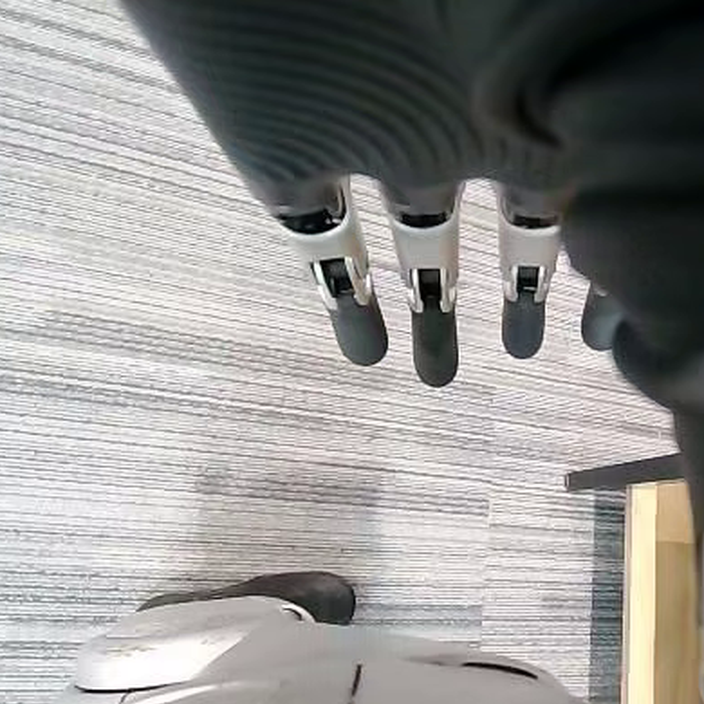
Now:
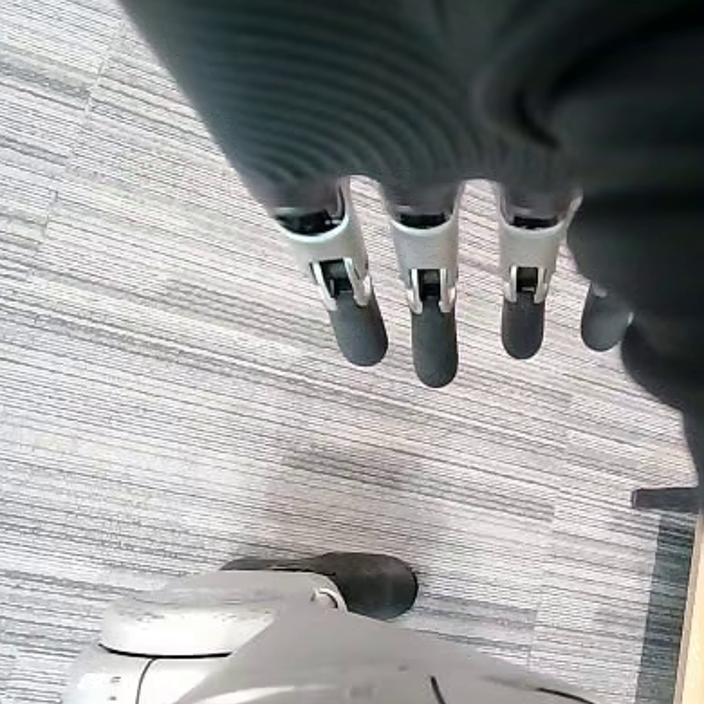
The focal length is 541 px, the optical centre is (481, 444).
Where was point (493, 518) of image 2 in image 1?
[428, 520]
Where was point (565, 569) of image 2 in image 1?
[507, 561]
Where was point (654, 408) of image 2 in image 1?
[579, 392]
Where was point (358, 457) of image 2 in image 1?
[276, 475]
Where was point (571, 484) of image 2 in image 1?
[503, 476]
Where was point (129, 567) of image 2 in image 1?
[39, 619]
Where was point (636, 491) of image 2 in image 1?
[568, 475]
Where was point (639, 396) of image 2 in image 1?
[561, 380]
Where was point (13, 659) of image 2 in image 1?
out of view
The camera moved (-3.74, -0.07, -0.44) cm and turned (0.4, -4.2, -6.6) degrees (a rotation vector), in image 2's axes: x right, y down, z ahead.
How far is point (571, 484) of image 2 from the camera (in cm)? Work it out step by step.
Match in image 1: (503, 476)
Lens distortion: small
Corrected for the turn = (503, 476) rotated by (-0.4, 4.2, 6.6) degrees = (539, 485)
Parallax in x = 539 - 571 = -32 px
Pixels from centre = 539 - 481 = 58 px
Depth = (focal length * move right - pixels from centre * move ahead) / parallax = (541 * (-3.74) - 58 * (-0.44)) / (-32) = (-2023.34 - (-25.52)) / (-32) = -1997.82 / (-32) = 62.4 cm
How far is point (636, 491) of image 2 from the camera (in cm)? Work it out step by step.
Match in image 1: (568, 475)
Lens distortion: small
Corrected for the turn = (568, 475) rotated by (-0.4, 4.2, 6.6) degrees = (605, 492)
Parallax in x = 605 - 636 = -31 px
Pixels from centre = 605 - 481 = 124 px
Depth = (focal length * move right - pixels from centre * move ahead) / parallax = (541 * (-3.74) - 124 * (-0.44)) / (-31) = (-2023.34 - (-54.56)) / (-31) = -1968.78 / (-31) = 63.5 cm
